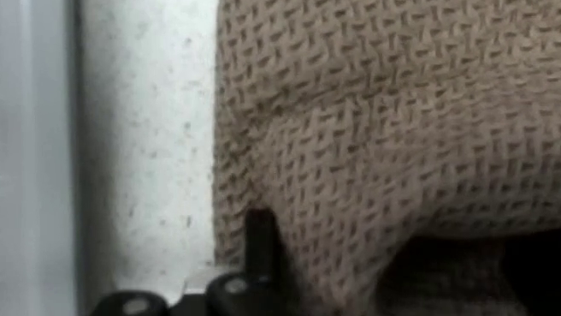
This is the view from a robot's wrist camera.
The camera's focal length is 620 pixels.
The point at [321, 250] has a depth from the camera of 5 in.
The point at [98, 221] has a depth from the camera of 7 in.
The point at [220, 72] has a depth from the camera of 6 in.
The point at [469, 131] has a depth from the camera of 5 in.
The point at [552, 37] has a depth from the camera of 6 in.
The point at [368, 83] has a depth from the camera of 6 in.
